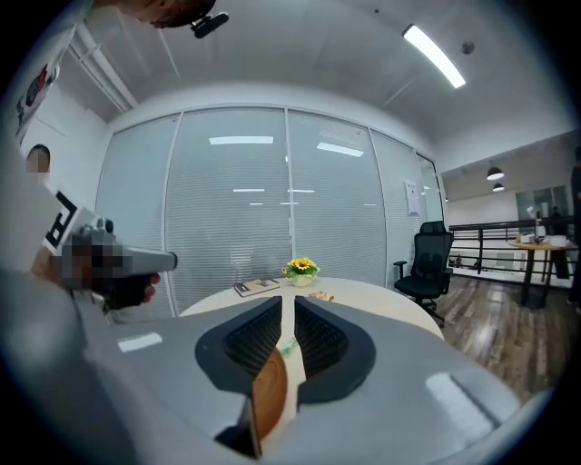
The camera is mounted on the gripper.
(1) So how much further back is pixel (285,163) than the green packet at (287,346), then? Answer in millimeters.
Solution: approximately 844 mm
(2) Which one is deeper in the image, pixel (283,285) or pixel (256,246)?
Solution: pixel (256,246)
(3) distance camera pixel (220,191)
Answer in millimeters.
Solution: approximately 1029 mm
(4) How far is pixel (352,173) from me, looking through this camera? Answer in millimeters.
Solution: approximately 1272 mm
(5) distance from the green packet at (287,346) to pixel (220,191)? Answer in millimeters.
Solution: approximately 1106 mm
